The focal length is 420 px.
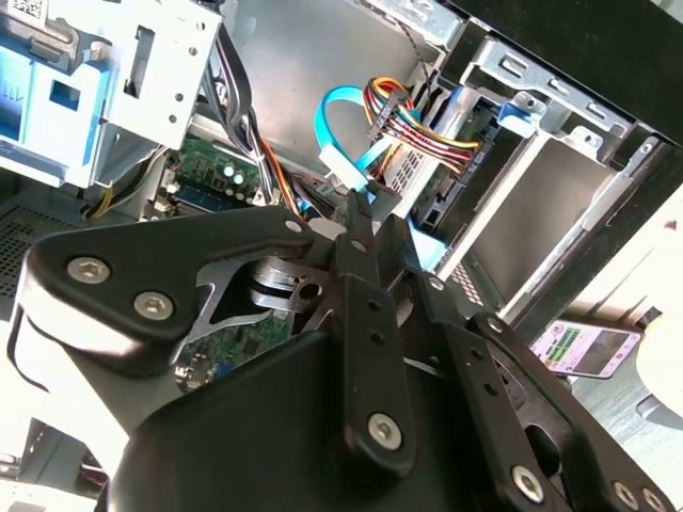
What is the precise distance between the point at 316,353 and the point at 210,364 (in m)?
0.404

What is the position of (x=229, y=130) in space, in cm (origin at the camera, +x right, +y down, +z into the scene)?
(-7.0, -7.8, 26.6)

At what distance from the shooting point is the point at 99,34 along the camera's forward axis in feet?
0.538

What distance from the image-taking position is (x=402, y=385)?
0.244 ft

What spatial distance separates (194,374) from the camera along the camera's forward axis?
1.468 ft

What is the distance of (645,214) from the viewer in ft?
0.669

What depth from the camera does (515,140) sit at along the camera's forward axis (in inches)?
8.03

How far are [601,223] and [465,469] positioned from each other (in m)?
0.182

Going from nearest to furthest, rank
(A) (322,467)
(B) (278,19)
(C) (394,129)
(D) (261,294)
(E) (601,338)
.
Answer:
1. (A) (322,467)
2. (D) (261,294)
3. (C) (394,129)
4. (B) (278,19)
5. (E) (601,338)

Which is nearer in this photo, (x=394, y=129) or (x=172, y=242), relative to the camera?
(x=172, y=242)

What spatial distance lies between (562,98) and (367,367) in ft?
0.538

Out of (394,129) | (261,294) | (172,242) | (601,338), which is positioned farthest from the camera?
(601,338)

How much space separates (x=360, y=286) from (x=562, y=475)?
58 millimetres

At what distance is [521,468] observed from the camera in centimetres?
6.8

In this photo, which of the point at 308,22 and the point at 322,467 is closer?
the point at 322,467

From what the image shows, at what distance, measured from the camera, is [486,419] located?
0.075 m

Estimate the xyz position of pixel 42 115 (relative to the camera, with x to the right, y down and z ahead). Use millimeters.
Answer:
(-123, -57, 172)

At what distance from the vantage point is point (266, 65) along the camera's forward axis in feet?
1.063

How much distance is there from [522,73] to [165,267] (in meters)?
0.163

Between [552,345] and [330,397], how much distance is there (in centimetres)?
46.7

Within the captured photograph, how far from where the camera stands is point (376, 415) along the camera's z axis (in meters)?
0.066

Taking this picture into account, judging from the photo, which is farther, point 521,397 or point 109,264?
point 521,397

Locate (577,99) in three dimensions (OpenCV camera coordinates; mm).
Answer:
(102, -66, 180)
